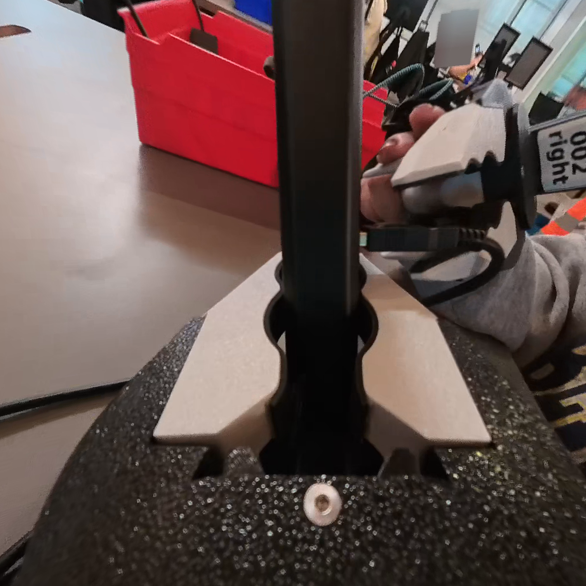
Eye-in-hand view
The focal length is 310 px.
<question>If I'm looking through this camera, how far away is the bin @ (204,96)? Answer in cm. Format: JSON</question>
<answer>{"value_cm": 27.8}</answer>
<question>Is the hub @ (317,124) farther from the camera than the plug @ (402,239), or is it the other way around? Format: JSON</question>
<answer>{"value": "plug"}</answer>
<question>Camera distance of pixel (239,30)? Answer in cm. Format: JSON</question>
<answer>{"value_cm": 40.1}</answer>
